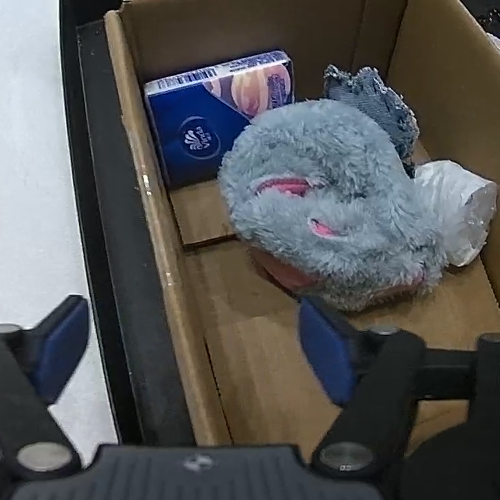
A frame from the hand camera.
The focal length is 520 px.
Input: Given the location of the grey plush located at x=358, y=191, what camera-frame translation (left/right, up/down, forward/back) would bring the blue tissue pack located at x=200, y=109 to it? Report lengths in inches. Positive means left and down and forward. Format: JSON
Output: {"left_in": -2.4, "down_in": 1.5, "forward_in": -1.8}
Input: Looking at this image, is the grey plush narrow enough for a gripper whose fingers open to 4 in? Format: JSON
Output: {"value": true}
